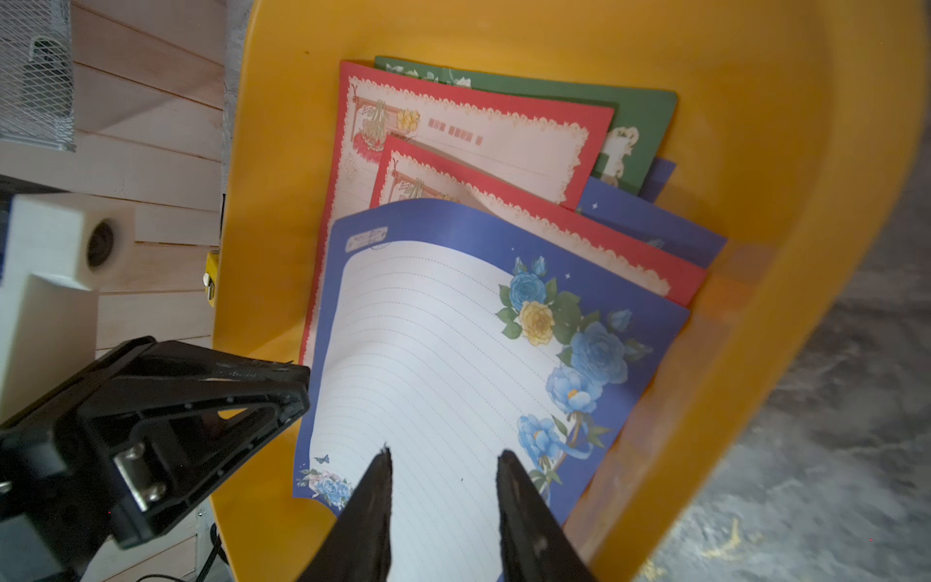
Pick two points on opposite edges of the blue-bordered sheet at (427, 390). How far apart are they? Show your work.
Actual span: about 16.3 cm
Endpoints: (316, 336), (595, 472)
Span in the image = sqrt((595 - 316)^2 + (472 - 336)^2) = 310 px
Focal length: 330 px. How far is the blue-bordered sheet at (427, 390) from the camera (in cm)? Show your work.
Depth = focal length * actual span / span in the image = 330 * 16.3 / 310 = 17.4 cm
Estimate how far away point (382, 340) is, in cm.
18.4
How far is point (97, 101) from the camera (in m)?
0.371
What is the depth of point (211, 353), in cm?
16.8
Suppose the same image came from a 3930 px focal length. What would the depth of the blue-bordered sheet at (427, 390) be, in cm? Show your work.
Depth = focal length * actual span / span in the image = 3930 * 16.3 / 310 = 206.6 cm
